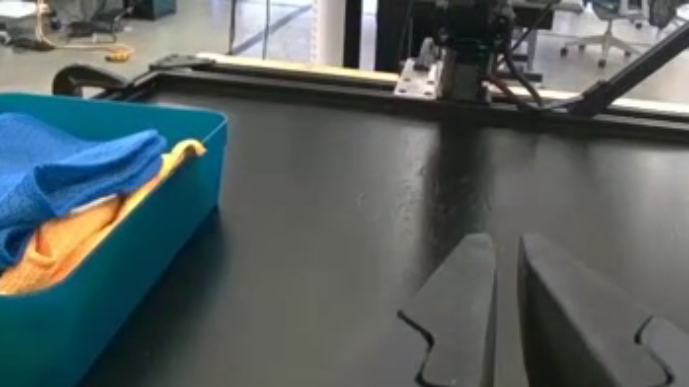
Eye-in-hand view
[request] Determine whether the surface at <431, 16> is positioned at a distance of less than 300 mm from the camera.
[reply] No.
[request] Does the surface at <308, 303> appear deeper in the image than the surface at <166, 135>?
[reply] No.
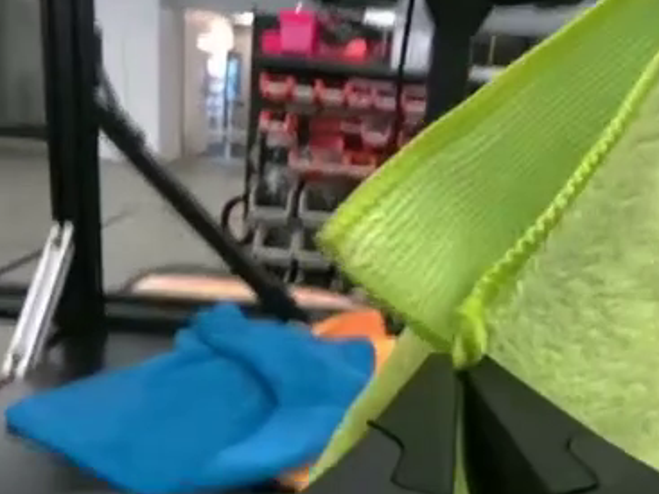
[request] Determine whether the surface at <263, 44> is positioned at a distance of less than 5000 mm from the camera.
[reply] Yes.
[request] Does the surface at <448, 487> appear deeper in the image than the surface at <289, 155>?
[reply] No.
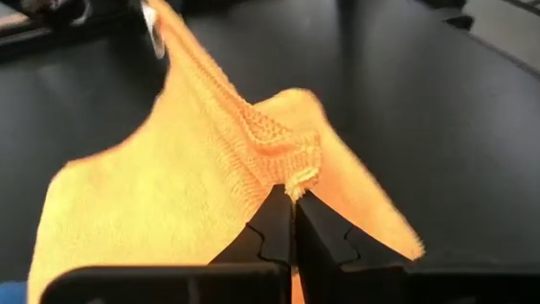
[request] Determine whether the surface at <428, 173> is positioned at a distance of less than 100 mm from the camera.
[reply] No.
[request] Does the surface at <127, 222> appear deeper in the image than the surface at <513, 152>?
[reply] No.
